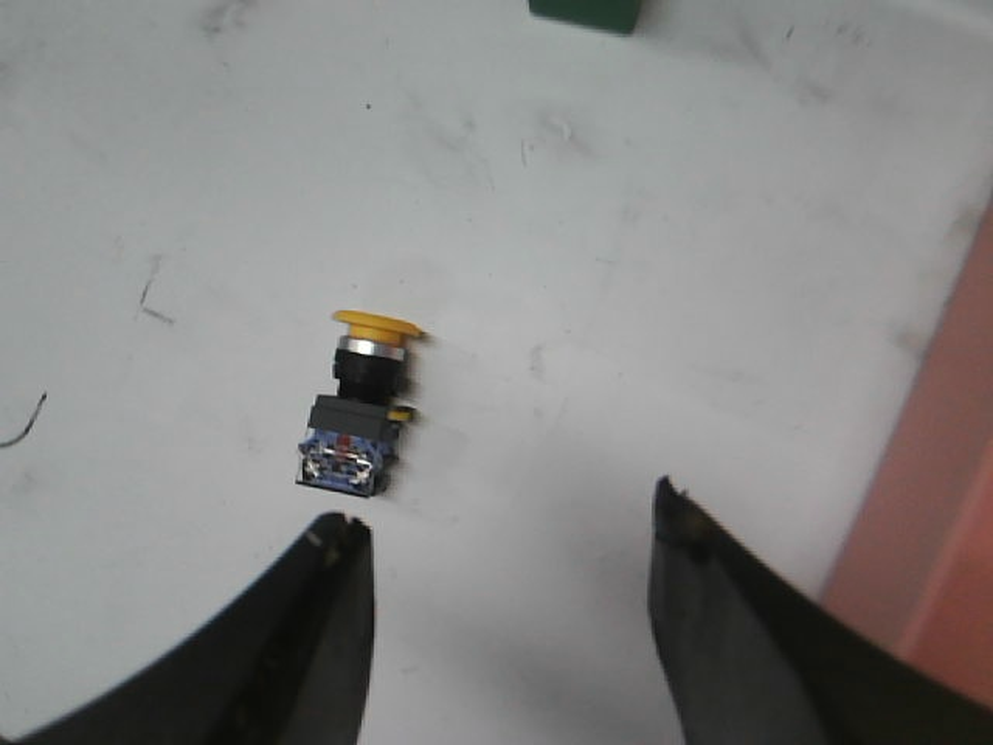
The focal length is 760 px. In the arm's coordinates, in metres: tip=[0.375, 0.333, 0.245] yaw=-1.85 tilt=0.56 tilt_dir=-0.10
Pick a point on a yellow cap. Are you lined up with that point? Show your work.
Yellow cap: pixel (384, 329)
Going straight down, the gripper lands at: (567, 521)
Offset right in the image ≈ -0.072 m
Offset up in the image ≈ 0.081 m
Image right, in the arm's axes = (cos(yaw), sin(yaw)) = (cos(-1.85), sin(-1.85)) = (-0.276, -0.961)
Image up, in the arm's axes = (-sin(yaw), cos(yaw)) = (0.961, -0.276)
Move = offset right · image right + offset up · image up = -0.072 · (-0.276, -0.961) + 0.081 · (0.961, -0.276) = (0.098, 0.047) m
Target = tip + move = (0.375, 0.333) + (0.098, 0.047) = (0.473, 0.380) m
Distance to move = √(0.098² + 0.047²) = 0.109 m
Lined up (within 0.02 m)? 0.109 ≥ 0.02, so no
